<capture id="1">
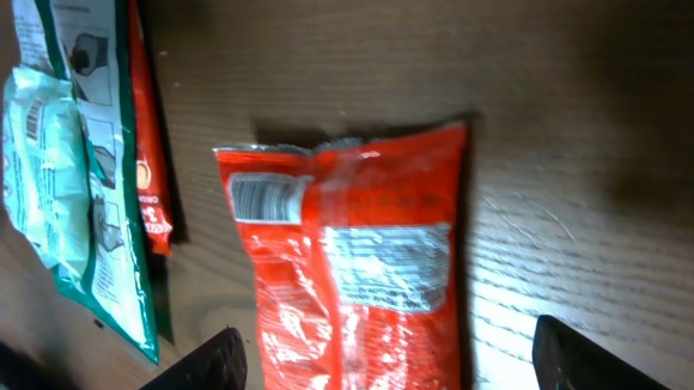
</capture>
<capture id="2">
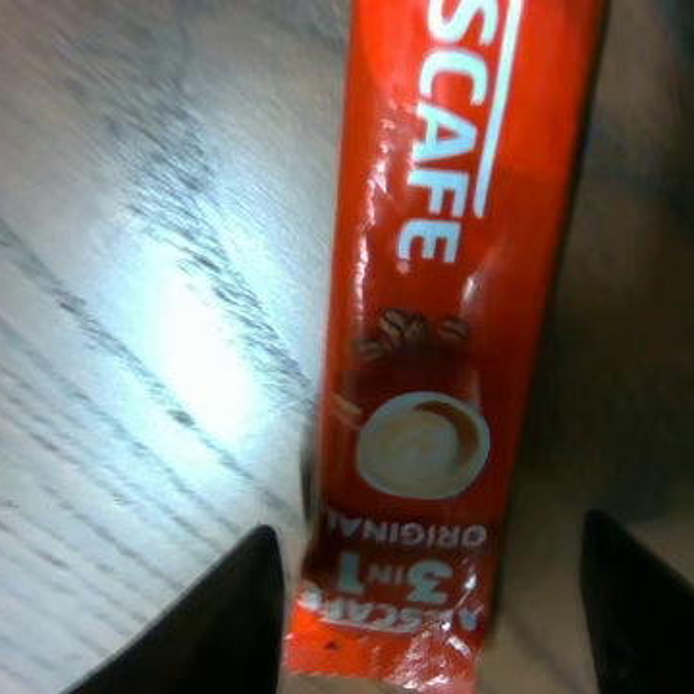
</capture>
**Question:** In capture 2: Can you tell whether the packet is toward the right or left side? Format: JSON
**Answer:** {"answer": "right"}

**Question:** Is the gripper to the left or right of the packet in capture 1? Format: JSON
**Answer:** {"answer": "right"}

